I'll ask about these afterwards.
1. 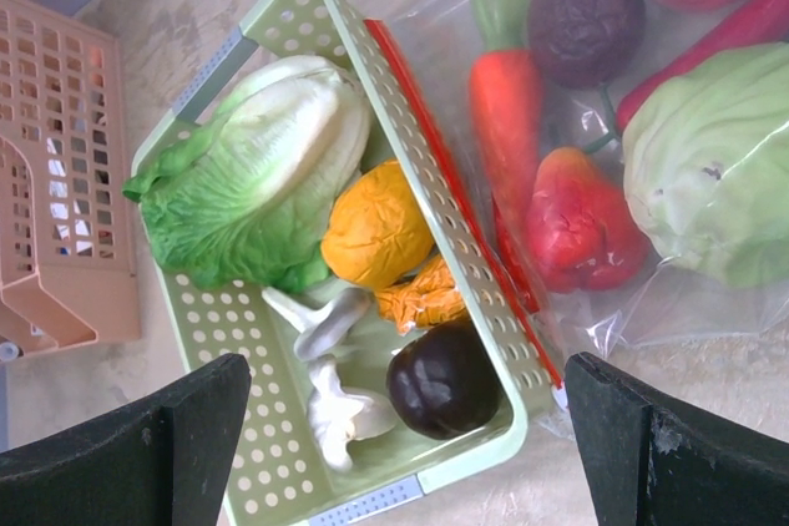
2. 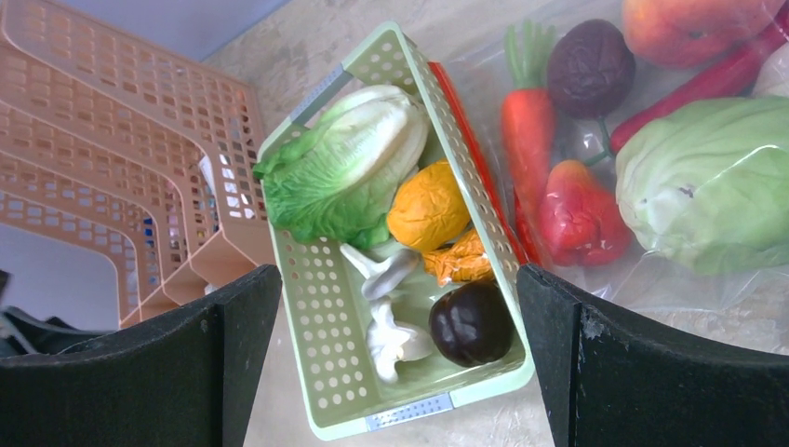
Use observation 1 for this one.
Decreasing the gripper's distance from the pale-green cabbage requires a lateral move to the right.
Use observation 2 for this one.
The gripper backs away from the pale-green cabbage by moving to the left.
